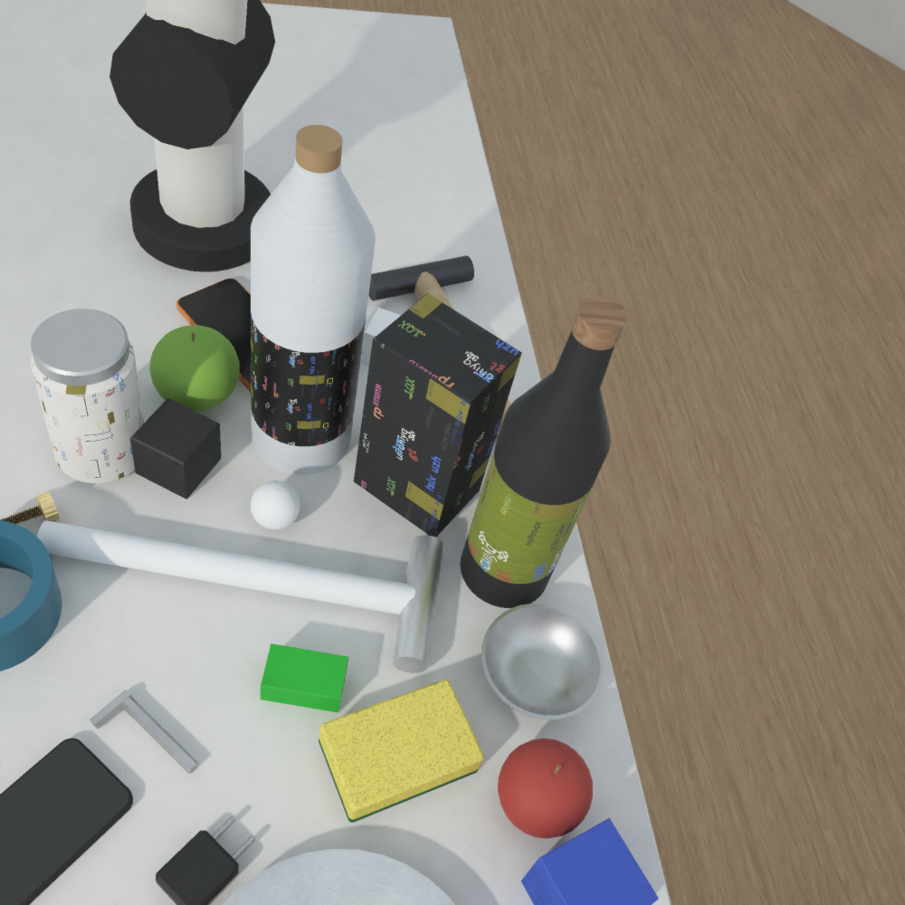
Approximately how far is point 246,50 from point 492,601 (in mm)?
517

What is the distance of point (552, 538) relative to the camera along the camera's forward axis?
737 mm

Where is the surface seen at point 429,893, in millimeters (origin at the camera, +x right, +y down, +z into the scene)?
(-15, 290, 656)

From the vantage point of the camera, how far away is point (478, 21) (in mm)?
3086

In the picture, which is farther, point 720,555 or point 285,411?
point 720,555

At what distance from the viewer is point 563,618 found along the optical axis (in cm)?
78.9

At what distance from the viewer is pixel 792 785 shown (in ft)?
5.613

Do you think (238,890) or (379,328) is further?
(379,328)

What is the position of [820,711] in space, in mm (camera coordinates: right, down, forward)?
(667, 470, 1807)

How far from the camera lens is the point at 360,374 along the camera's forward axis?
37.18 inches

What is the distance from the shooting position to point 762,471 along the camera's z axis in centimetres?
213.9

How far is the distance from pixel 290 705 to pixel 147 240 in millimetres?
496

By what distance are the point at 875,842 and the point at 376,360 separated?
1.408 meters

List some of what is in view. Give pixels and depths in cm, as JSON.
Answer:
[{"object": "plug", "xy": [200, 868], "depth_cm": 64.5}, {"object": "box", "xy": [432, 412], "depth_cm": 73.7}]

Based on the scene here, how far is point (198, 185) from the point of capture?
941mm

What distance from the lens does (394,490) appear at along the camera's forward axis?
83.5 centimetres

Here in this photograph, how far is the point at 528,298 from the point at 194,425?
1.627m

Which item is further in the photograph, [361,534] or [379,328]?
[379,328]
